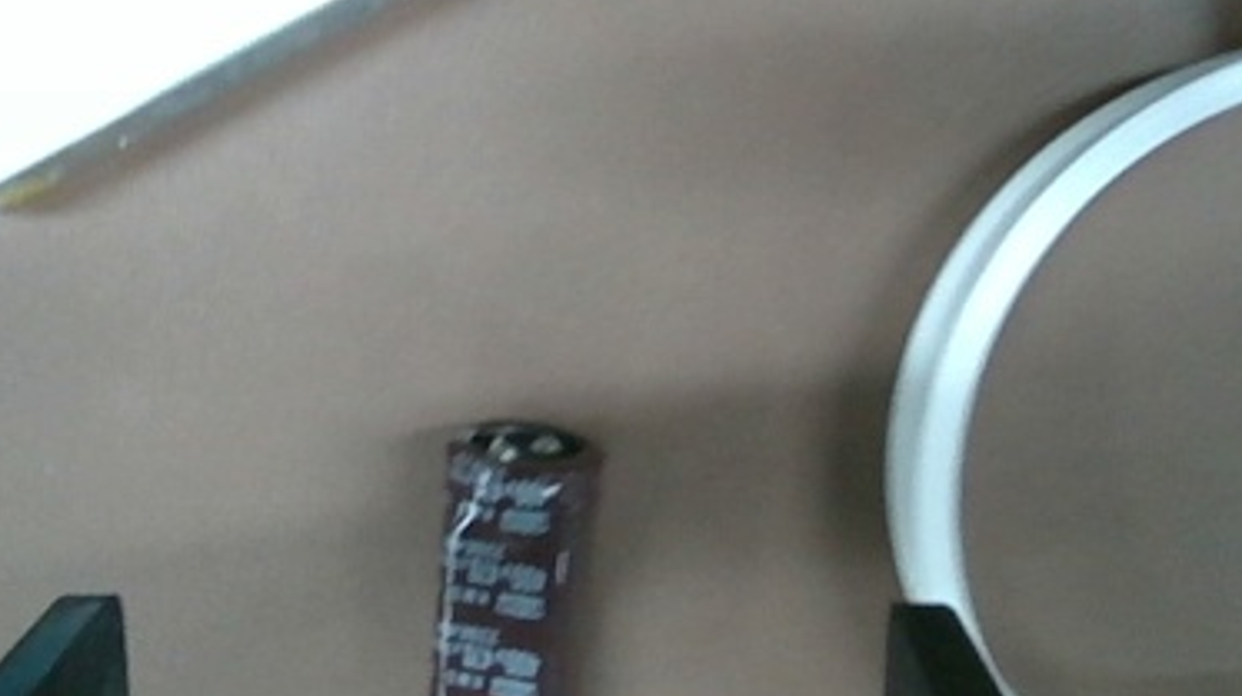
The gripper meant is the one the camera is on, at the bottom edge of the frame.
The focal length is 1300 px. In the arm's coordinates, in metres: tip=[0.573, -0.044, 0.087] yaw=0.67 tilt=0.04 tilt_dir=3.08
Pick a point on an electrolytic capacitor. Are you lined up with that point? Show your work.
Electrolytic capacitor: at (511, 607)
Where the gripper would land: (541, 508)
Offset right in the image ~ -0.006 m
Offset up in the image ~ -0.018 m
Image right, in the arm's axes = (cos(yaw), sin(yaw)) = (cos(0.67), sin(0.67)) = (0.784, 0.621)
Image up, in the arm's axes = (-sin(yaw), cos(yaw)) = (-0.621, 0.784)
Move = offset right * image right + offset up * image up = -0.006 * (0.784, 0.621) + (-0.018) * (-0.621, 0.784) = (0.006, -0.018) m
Target = tip + move = (0.573, -0.044) + (0.006, -0.018) = (0.579, -0.062) m
Length of the move = sqrt(0.006**2 + (-0.018)**2) = 0.019 m
Lined up (within 0.02 m)? 0.019 < 0.02, so yes
